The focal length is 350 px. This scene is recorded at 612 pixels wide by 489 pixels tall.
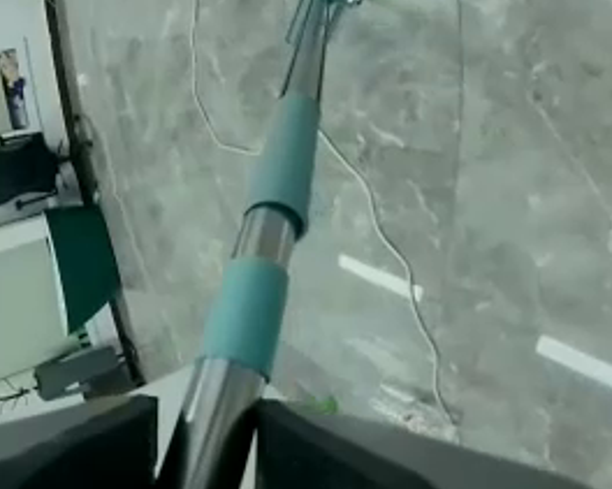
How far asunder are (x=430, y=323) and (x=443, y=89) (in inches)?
17.58

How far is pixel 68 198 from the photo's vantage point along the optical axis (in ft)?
8.95

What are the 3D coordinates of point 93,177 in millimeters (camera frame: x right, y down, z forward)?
(-1840, -597, 2650)

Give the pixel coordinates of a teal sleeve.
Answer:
[274,193]

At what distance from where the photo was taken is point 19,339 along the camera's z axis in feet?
9.39

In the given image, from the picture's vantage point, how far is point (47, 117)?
2501 mm

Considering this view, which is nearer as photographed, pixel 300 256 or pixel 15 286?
pixel 300 256

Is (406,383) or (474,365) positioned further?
(406,383)

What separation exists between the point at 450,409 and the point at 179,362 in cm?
198.0

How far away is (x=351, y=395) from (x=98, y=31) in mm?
2232

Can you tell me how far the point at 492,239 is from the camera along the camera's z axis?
59.2 centimetres

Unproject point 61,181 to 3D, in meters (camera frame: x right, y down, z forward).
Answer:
(-2.212, -0.577, 2.644)

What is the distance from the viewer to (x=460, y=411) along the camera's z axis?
72.8 cm

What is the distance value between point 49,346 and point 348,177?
395.3 cm

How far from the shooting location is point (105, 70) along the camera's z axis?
169.7cm

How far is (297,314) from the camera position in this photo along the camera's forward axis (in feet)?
3.46

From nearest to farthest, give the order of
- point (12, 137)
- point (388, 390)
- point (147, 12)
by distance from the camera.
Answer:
point (388, 390) < point (147, 12) < point (12, 137)

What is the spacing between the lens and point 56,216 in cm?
252.5

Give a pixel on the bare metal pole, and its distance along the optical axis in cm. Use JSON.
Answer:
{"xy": [212, 434], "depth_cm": 8.8}
